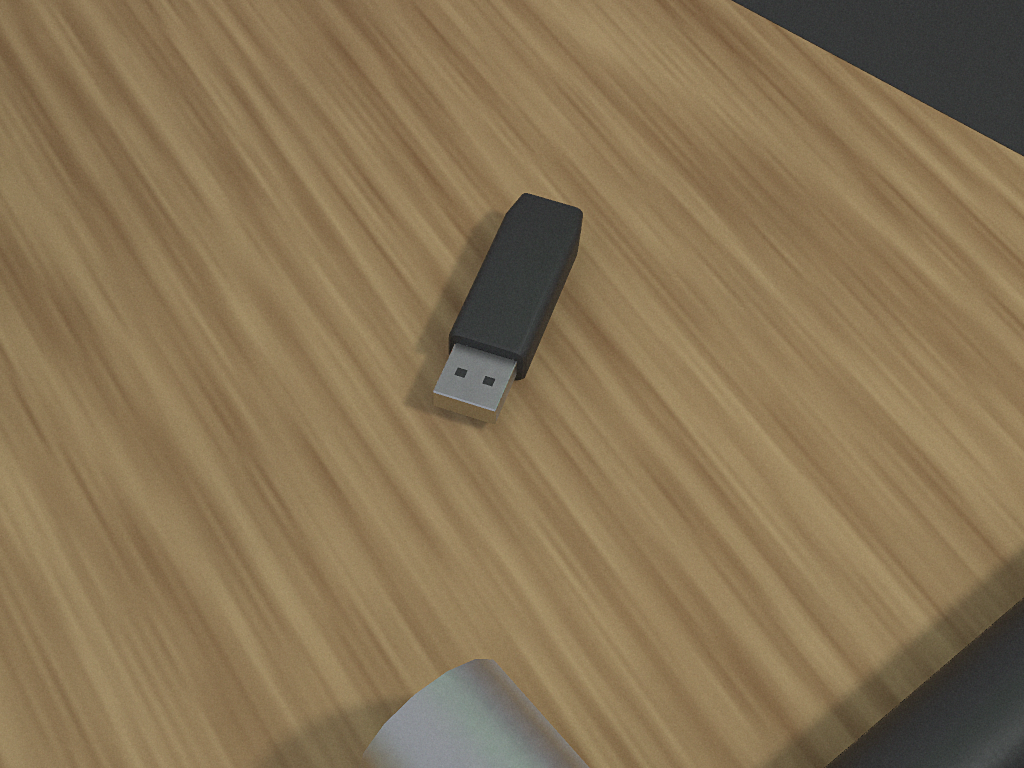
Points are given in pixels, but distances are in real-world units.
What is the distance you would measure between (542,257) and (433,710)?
10.3 cm

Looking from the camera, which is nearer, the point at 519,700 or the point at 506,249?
the point at 519,700

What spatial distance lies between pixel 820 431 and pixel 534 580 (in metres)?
0.062

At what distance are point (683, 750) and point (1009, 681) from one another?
5.2 cm

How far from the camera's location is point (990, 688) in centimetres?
24.0

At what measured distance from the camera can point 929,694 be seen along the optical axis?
24.4 centimetres

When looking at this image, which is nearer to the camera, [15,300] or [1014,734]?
[1014,734]

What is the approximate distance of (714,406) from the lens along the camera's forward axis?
299 mm

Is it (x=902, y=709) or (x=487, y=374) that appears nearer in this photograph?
(x=902, y=709)

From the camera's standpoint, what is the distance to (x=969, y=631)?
0.274 m

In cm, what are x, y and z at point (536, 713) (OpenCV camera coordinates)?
(0.4, 4.8, 24.0)

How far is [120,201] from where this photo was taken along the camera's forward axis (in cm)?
32.1

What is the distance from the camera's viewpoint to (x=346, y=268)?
314mm

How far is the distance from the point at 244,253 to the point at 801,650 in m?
0.129

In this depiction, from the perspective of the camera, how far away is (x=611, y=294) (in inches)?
12.35

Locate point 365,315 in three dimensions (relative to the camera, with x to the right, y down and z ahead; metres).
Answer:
(-0.028, -0.013, 0.308)

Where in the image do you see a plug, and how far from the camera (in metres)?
(508, 306), 0.299 metres

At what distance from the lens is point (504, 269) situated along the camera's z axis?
0.998 ft
